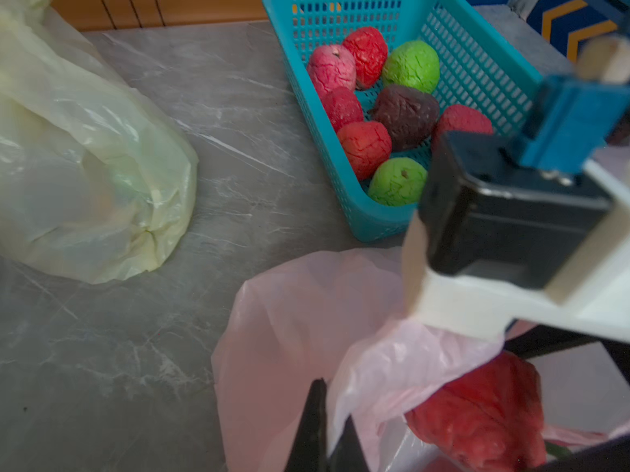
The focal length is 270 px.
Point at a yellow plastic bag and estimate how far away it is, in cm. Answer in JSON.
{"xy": [74, 159], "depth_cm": 18.7}
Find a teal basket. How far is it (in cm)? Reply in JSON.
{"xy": [489, 80], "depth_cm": 33.8}
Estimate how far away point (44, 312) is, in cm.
22.9
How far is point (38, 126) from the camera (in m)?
0.17
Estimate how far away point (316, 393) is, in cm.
8.5
